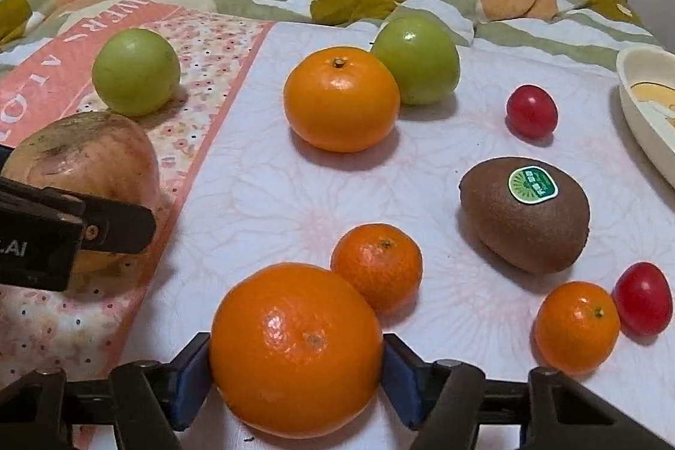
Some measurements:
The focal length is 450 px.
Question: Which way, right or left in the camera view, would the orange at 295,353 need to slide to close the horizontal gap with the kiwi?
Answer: right

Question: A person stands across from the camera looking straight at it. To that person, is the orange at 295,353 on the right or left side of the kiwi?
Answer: right

